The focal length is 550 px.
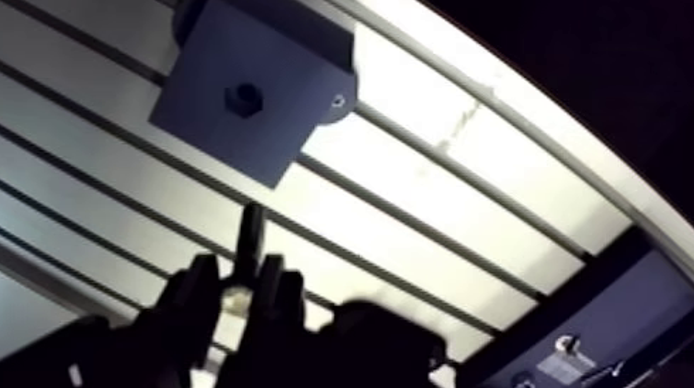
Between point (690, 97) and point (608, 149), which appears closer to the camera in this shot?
point (608, 149)

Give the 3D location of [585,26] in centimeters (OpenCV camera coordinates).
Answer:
(57.7, -41.2, 118.3)

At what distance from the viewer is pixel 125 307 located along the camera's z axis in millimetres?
429

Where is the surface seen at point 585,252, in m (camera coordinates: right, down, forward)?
(0.185, 0.044, 0.390)

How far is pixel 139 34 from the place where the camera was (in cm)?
30.5

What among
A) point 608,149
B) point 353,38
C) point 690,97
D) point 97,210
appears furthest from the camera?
point 690,97

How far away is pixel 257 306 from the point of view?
136mm

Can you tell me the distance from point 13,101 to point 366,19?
250 mm

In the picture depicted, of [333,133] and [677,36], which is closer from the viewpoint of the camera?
[333,133]

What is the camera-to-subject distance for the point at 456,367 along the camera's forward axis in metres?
0.455

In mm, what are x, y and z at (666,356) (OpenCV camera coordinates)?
(282, 139, 401)

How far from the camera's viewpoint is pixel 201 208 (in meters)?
0.372

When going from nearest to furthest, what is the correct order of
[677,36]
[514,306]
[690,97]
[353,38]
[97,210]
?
[353,38] < [97,210] < [514,306] < [677,36] < [690,97]

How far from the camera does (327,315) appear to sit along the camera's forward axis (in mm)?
422

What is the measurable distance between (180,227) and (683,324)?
0.427 metres

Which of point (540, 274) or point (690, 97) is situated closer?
point (540, 274)

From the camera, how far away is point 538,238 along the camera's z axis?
37.4cm

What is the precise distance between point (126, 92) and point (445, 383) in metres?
0.356

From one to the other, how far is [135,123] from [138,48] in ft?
0.174

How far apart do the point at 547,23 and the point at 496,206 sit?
3.276 feet

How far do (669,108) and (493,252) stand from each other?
3.975 feet

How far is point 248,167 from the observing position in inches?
10.68

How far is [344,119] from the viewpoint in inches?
13.05
